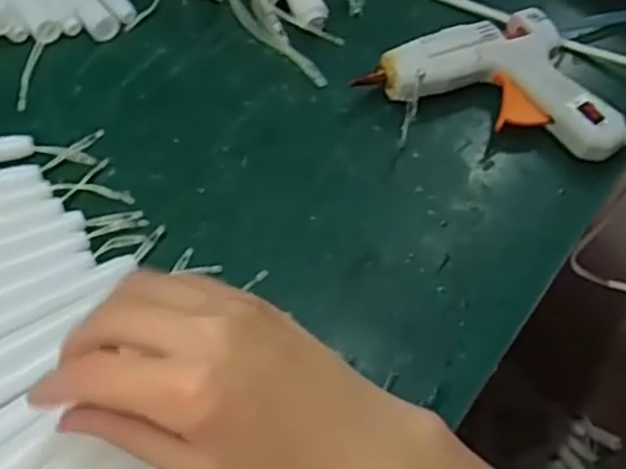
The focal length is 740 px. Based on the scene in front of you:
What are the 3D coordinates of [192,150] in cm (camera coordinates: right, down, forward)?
(-6.7, -4.6, 41.1)

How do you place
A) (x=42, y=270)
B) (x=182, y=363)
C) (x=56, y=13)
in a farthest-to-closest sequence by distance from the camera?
1. (x=56, y=13)
2. (x=42, y=270)
3. (x=182, y=363)

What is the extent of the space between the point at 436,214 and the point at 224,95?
0.14 m

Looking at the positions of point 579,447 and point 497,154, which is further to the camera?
point 579,447

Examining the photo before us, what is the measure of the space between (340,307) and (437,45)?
0.17 meters

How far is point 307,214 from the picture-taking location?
0.40m

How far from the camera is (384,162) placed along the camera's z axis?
1.369ft

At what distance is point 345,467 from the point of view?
252mm

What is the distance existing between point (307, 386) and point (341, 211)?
162mm

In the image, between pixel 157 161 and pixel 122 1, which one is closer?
pixel 157 161

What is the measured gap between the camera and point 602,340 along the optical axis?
948mm

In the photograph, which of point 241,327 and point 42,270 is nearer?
point 241,327

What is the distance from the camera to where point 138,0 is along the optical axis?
1.508 ft

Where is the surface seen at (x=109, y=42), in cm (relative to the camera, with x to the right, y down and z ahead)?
(-12.3, -11.6, 44.9)

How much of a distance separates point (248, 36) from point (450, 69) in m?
0.13

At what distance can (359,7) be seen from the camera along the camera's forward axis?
472 millimetres

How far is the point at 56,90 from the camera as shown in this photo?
0.43 meters

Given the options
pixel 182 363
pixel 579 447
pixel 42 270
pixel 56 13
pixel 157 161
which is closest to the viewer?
pixel 182 363

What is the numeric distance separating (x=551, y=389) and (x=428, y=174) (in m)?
0.68

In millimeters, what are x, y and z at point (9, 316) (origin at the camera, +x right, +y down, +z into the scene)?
(-144, 39, 354)

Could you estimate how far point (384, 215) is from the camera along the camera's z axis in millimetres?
400

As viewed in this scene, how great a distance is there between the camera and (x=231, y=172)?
0.41 m

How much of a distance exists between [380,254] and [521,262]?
73 mm
